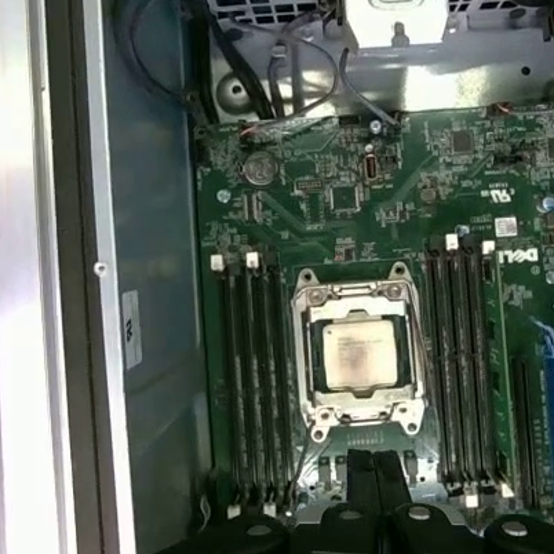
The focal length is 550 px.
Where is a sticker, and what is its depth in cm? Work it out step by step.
Pixel: (132, 331)
Edge pixels: (128, 291), (134, 365)
Size in the image = √((134 - 128)² + (365 - 291)²) = 74 px
Actual size ≈ 3.0 cm
Distance = focal length × actual size / size in the image = 550 × 3.0 / 74 = 22.3 cm
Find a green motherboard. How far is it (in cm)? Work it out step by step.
Pixel: (525, 239)
Edge pixels: (459, 111), (481, 527)
Size in the image = √((481 - 459)² + (527 - 111)²) = 417 px
Actual size ≈ 25.2 cm
Distance = focal length × actual size / size in the image = 550 × 25.2 / 417 = 33.2 cm
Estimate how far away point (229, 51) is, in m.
0.34
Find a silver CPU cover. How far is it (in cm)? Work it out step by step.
Pixel: (357, 328)
Edge pixels: (354, 282), (364, 425)
Size in the image = √((364 - 354)² + (425 - 282)²) = 143 px
Actual size ≈ 8.4 cm
Distance = focal length × actual size / size in the image = 550 × 8.4 / 143 = 32.3 cm
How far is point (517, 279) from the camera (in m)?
0.33
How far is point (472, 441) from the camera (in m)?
0.32
